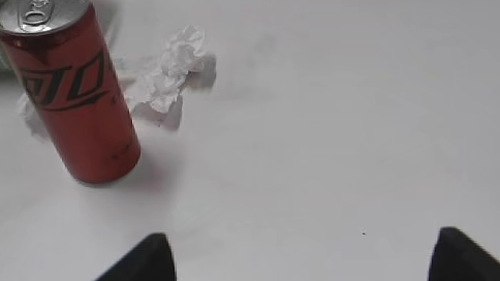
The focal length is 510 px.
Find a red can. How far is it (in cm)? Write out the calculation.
Pixel: (66, 77)
Endpoints: (29, 99), (110, 59)
Size in the image = √((110 - 29)² + (99 - 59)²) = 90 px
Actual size ≈ 5.5 cm
Distance = focal length × actual size / size in the image = 510 × 5.5 / 90 = 31.2 cm
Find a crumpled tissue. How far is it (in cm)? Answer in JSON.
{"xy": [169, 66], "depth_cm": 44.5}
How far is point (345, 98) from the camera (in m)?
0.460
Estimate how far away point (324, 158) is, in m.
0.414
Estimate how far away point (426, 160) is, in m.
0.419
